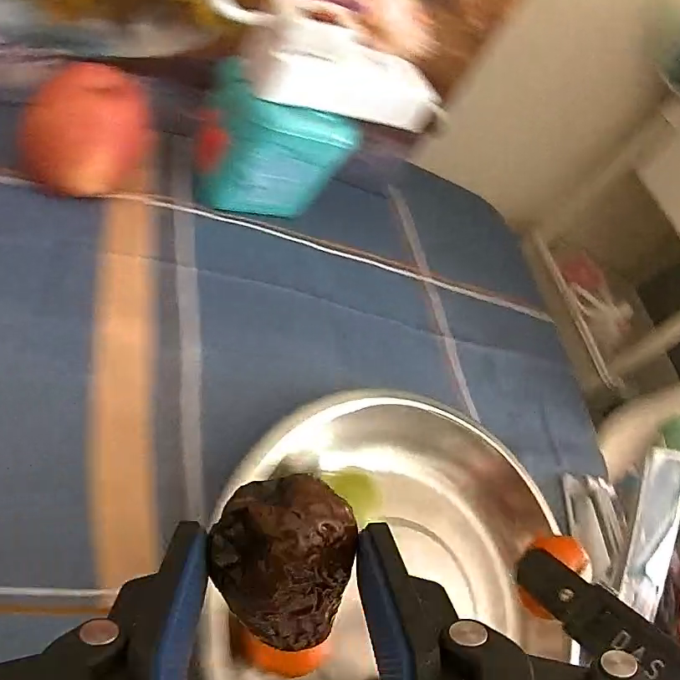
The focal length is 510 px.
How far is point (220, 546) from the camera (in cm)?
12.0
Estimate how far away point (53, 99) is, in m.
0.22
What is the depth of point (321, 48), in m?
0.23
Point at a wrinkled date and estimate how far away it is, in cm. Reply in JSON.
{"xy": [283, 537], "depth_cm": 11.5}
